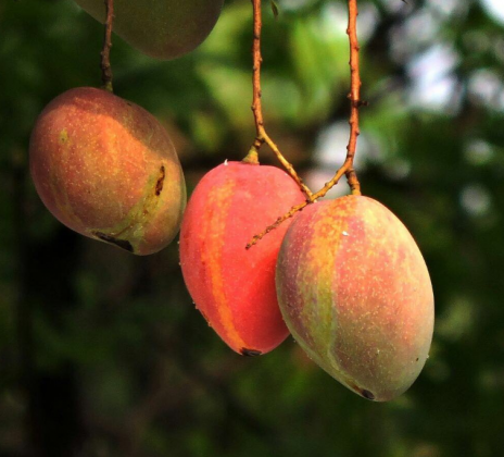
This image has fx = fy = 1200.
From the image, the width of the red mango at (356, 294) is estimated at 2.9 inches.
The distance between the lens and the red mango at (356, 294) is 23.0 inches.
